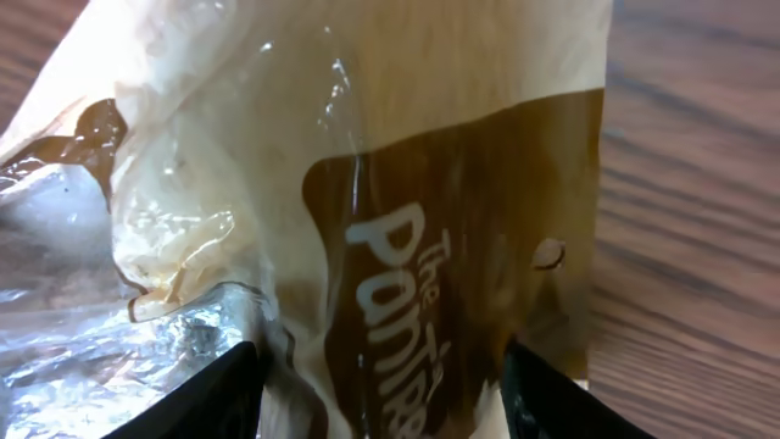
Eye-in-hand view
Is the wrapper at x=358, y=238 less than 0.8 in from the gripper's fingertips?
no
